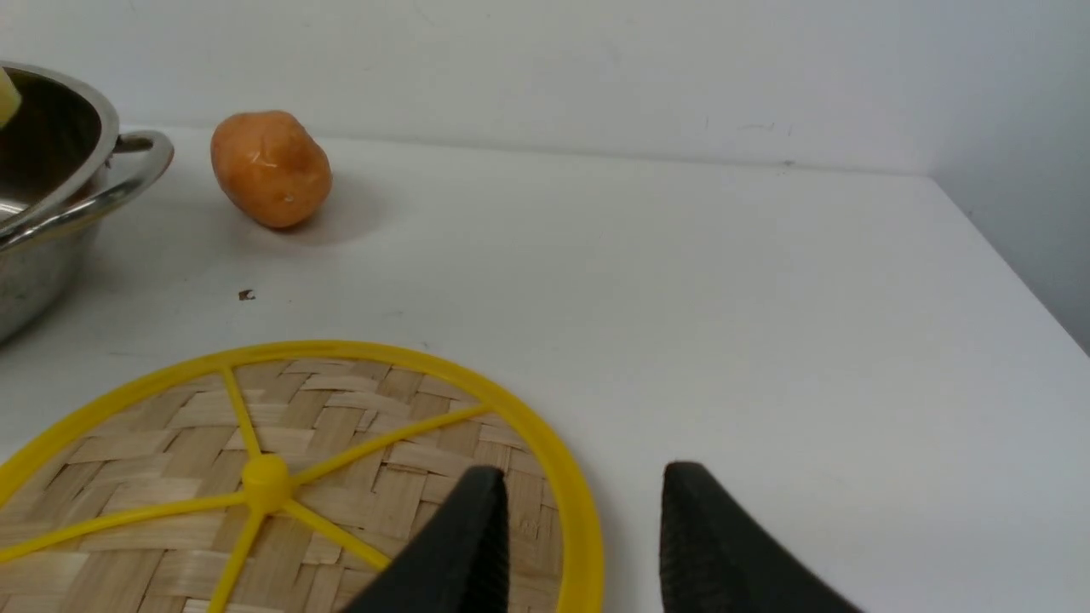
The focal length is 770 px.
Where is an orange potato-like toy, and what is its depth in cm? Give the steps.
Location: (270, 169)
Endpoints: (227, 117), (312, 217)
Size in pixels = sqrt((312 - 227)^2 + (217 - 117)^2) = 131 px
Physical size ≈ 7.0 cm
Depth = focal length * physical size / size in pixels = 770 * 7.0 / 131 = 41.1 cm
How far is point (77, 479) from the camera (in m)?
0.271
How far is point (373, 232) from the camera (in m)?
0.461
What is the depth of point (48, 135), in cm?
42.5
